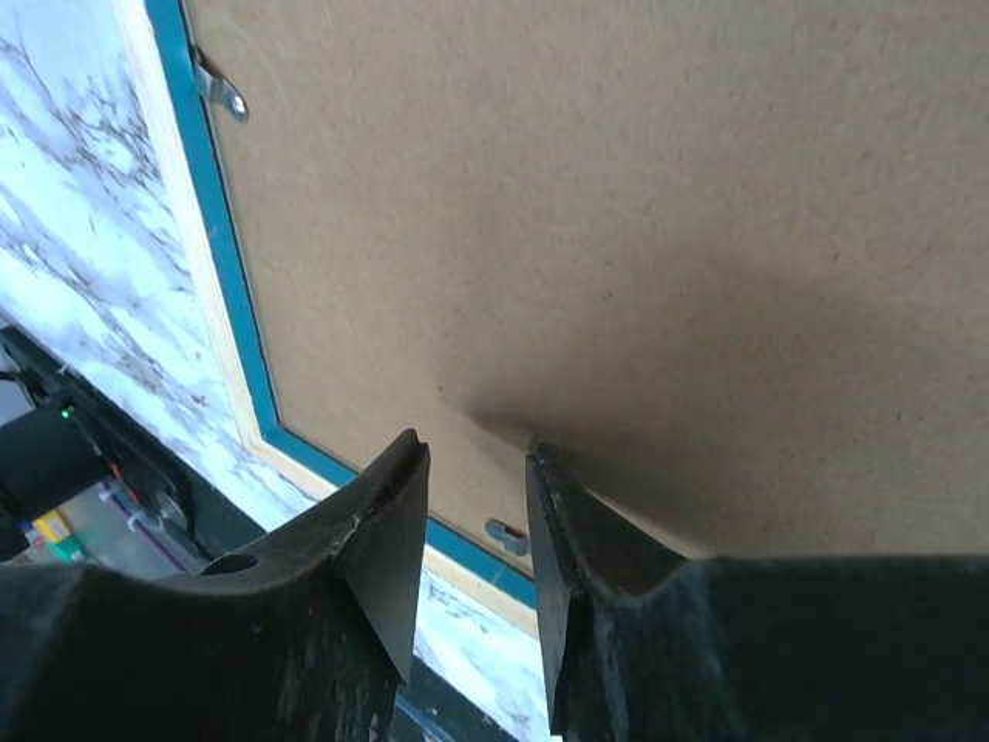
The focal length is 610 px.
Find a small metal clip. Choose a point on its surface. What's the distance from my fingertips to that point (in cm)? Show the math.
Where the fingertips would meet: pixel (475, 455), depth ≈ 14.9 cm
Small metal clip: pixel (214, 85), depth ≈ 14.9 cm
Forward = object depth - fingertip depth = 14.9 - 14.9 = 0.0 cm
Right of the fingertips ≈ -6.5 cm
Down from the fingertips ≈ -9.2 cm
Total distance = √(forward² + right² + down²) = √(0.0² + (-6.5)² + (-9.2)²) = 11.3 cm
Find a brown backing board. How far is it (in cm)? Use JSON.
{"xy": [668, 238], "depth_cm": 10.7}
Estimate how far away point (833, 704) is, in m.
0.029
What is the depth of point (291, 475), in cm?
22.8
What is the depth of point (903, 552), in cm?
11.1
